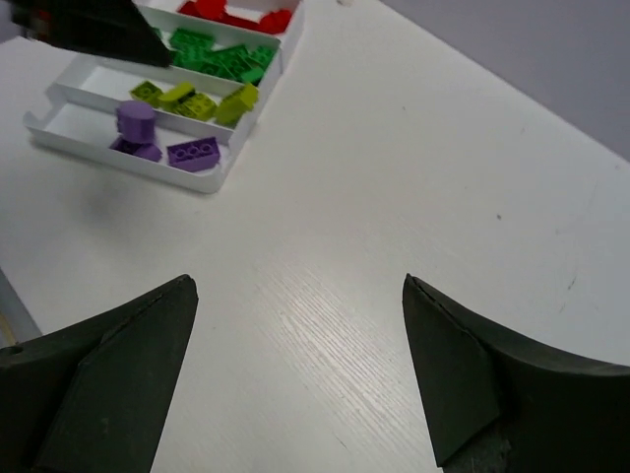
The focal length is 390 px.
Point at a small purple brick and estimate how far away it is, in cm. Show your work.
Location: (150, 152)
Opposite edges: (114, 141), (162, 155)
Apparent size = √((162 − 114)² + (155 − 141)²) = 50 px
Actual size ≈ 6.0 cm
Distance = focal length × actual size / apparent size = 390 × 6.0 / 50 = 46.8 cm
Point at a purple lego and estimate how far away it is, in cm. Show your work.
Location: (193, 157)
Opposite edges: (168, 162), (218, 151)
Apparent size = √((218 − 168)² + (162 − 151)²) = 51 px
Actual size ≈ 6.4 cm
Distance = focal length × actual size / apparent size = 390 × 6.4 / 51 = 48.9 cm
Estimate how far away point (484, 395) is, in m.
0.08
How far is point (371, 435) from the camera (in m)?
0.37
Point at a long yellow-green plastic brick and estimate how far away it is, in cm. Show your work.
Location: (180, 93)
Opposite edges: (161, 107), (191, 84)
Apparent size = √((191 − 161)² + (107 − 84)²) = 38 px
Actual size ≈ 5.0 cm
Distance = focal length × actual size / apparent size = 390 × 5.0 / 38 = 51.3 cm
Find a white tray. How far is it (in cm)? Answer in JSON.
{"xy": [89, 91], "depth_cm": 55.0}
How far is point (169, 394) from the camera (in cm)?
12.6
